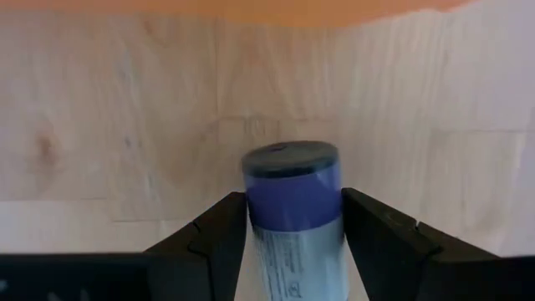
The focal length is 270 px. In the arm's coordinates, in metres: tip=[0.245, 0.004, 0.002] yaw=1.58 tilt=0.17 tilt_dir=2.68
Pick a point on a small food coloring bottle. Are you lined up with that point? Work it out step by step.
Small food coloring bottle: pixel (294, 219)
Spot straight below the gripper: (295, 196)
Offset right in the picture ≈ -0.004 m
Offset up in the picture ≈ 0.002 m
Picture right, in the arm's axes = (cos(yaw), sin(yaw)) = (cos(1.58), sin(1.58)) = (-0.009, 1.000)
Picture up, in the arm's axes = (-sin(yaw), cos(yaw)) = (-1.000, -0.009)
Move = offset right * picture right + offset up * picture up = -0.004 * (-0.009, 1.000) + 0.002 * (-1.000, -0.009) = (-0.002, -0.004) m
Goal = tip + move = (0.245, 0.004) + (-0.002, -0.004) = (0.243, 0.000) m
Length of the move = sqrt((-0.002)^2 + (-0.004)^2) = 0.004 m
Lined up (within 0.02 m)? 0.004 < 0.02, so yes
